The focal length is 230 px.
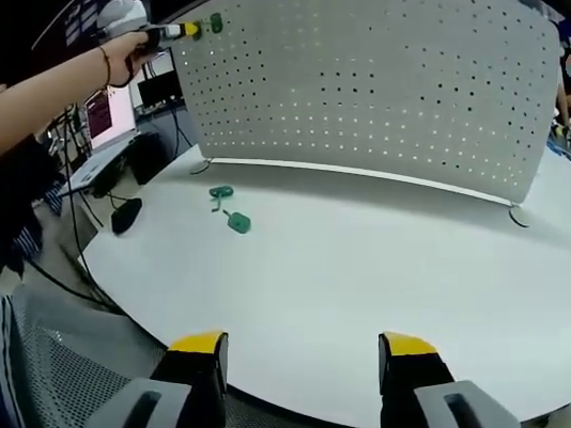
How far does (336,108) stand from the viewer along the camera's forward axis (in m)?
0.331

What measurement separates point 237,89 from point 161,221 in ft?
0.938

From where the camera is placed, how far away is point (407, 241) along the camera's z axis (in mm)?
259

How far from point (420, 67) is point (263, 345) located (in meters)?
0.400

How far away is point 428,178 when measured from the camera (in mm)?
332

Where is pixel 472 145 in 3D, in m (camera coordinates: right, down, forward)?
(0.291, -0.116, 0.255)

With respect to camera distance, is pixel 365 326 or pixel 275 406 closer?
pixel 275 406

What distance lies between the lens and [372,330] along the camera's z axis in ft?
0.610

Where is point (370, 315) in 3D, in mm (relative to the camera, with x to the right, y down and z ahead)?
(84, 101, 198)

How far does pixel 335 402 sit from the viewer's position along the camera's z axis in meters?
0.139

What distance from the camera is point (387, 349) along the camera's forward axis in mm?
78

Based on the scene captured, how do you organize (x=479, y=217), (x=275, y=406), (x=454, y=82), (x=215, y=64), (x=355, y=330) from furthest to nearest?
(x=215, y=64)
(x=479, y=217)
(x=454, y=82)
(x=355, y=330)
(x=275, y=406)

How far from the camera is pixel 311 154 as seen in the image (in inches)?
16.14

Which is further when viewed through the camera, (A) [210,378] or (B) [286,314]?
(B) [286,314]

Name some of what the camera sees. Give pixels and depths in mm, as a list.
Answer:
- black mouse [125,216]: 393 mm
- white table [394,278]: 225 mm

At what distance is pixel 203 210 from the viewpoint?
38.1 centimetres

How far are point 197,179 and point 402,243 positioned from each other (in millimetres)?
427

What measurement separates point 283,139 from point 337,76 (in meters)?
0.160
